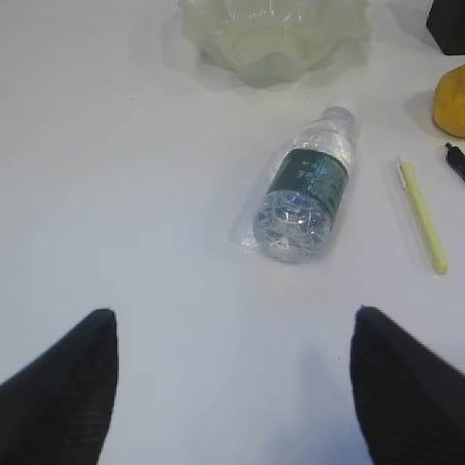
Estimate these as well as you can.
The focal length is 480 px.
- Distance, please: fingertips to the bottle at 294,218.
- Distance is 250 mm.
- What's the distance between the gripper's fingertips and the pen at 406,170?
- Distance is 377 mm.
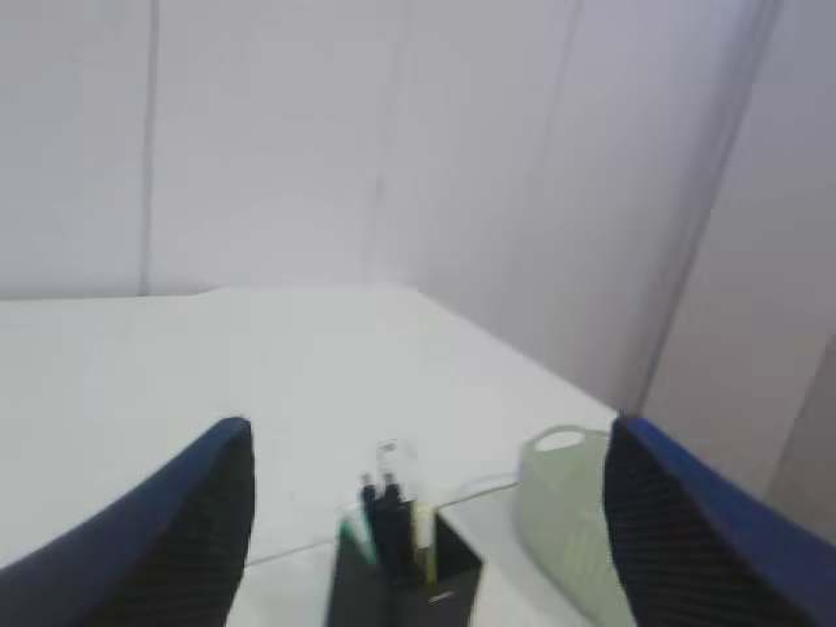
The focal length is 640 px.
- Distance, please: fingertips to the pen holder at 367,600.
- Distance is 330 mm.
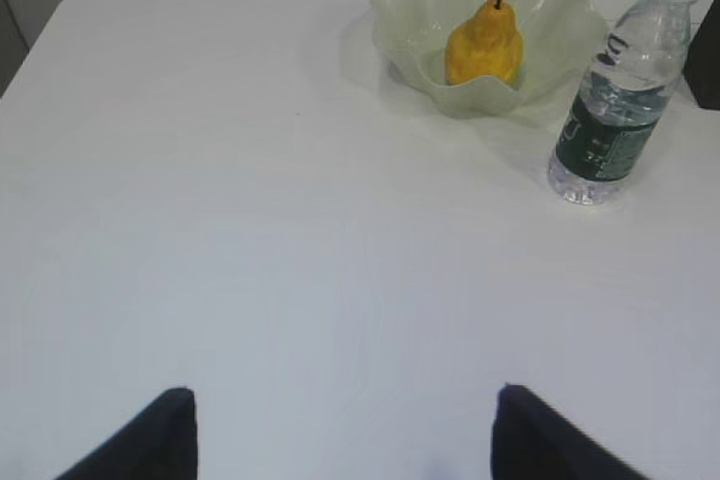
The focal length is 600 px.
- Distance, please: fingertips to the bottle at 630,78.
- Distance is 374 mm.
